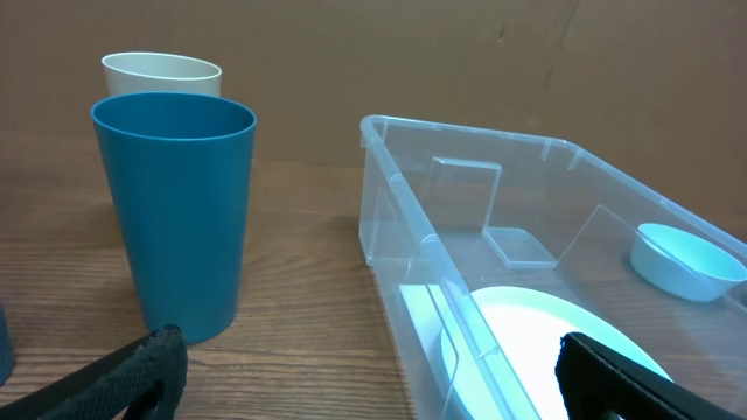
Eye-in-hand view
- Tell me: which way should the gripper move sideways to avoid the container at [502, 214], left or right?
- left
- Imagine the robot picked up the container at [502, 214] and placed it at the white plate at [530, 316]. Would it have moved the object closer to the camera or farther from the camera?
- closer
- is the white plate at [530, 316] left of my fingertips?
- no
- To head to the white plate at [530, 316], should the container at [502, 214] move down or up in the image?
- down
